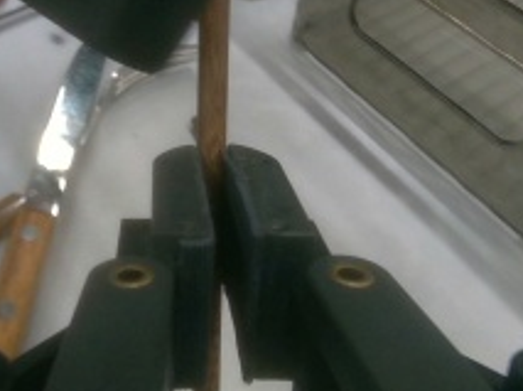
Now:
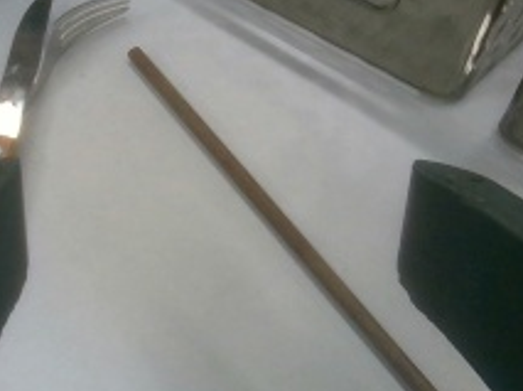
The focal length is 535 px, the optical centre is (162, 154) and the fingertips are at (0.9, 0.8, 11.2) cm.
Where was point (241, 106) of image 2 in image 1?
[315, 214]
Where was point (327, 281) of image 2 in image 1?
out of view
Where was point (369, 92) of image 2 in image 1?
[463, 224]
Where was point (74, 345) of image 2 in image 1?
out of view
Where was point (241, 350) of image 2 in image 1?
out of view
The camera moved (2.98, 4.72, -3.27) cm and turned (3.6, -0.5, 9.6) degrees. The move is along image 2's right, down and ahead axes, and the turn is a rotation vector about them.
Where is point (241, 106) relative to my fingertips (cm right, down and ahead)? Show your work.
In image 1: (315, 214)
Lens distortion: small
Corrected for the turn = (315, 214) rotated by (-3.6, 0.5, -9.6) degrees = (332, 221)
Disparity in y = 221 - 106 = 115 px
Pixels from centre = 221 - 154 = 67 px
Depth = (focal length × move down - pixels from centre × move ahead) / disparity = (535 × 4.72 - 67 × (-3.27)) / 115 = (2525.2 - (-219.09)) / 115 = 2744.29 / 115 = 23.9 cm
Right of the camera = (x - centre x) × depth / focal length = (241 - 162) × 23.9 / 535 = 3.5 cm
Down from the camera = (y - centre y) × depth / focal length = (106 - 154) × 23.9 / 535 = -2.1 cm
From the fingertips = (right, down, depth) - fingertips = (3.5, -2.1, 23.9) - (0.9, 0.8, 11.2) = (2.6, -2.9, 12.7) cm
Between the fingers? no
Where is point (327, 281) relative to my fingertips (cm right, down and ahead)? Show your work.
In image 1: out of view, so can't triangulate
Depth by eye ≈ 17.8 cm
Right of the camera = (x - centre x) × depth / focal length = (327 - 162) × 17.8 / 535 = 5.5 cm
Down from the camera = (y - centre y) × depth / focal length = (281 - 154) × 17.8 / 535 = 4.2 cm
From the fingertips = (right, down, depth) - fingertips = (5.5, 4.2, 17.8) - (0.9, 0.8, 11.2) = (4.6, 3.4, 6.6) cm
Between the fingers? no
